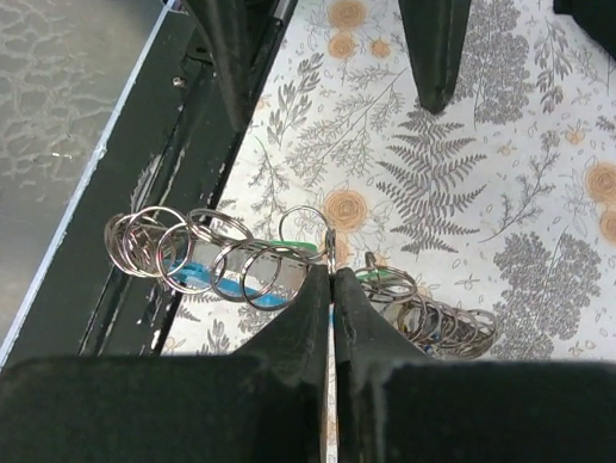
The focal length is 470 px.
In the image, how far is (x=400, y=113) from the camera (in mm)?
441

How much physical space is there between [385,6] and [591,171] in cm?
26.2

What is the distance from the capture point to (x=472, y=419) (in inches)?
1.24

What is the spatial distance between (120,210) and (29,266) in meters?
0.095

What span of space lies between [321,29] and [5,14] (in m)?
0.346

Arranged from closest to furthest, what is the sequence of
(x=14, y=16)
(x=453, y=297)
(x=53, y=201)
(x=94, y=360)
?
(x=94, y=360) → (x=453, y=297) → (x=53, y=201) → (x=14, y=16)

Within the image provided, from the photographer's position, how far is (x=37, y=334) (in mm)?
413

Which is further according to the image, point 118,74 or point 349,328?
point 118,74

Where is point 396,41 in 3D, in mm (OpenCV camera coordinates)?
(90, -193, 464)

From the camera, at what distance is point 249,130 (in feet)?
1.485

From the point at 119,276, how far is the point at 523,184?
14.60 inches

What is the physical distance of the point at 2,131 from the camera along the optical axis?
0.476m

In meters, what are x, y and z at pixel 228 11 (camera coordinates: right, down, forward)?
(-0.018, -0.049, 0.103)

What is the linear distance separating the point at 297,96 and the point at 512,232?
240 mm

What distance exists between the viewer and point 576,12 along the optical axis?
1.453 feet

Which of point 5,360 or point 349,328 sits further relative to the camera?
point 5,360

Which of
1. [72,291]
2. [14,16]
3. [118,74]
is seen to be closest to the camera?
[72,291]

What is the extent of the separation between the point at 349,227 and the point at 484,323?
0.140 m

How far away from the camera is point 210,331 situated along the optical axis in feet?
1.323

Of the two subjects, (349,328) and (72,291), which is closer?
(349,328)

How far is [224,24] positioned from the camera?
103 mm

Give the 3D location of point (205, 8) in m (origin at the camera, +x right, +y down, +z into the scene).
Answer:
(-0.023, -0.050, 0.104)

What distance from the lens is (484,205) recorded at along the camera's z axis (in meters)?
0.409
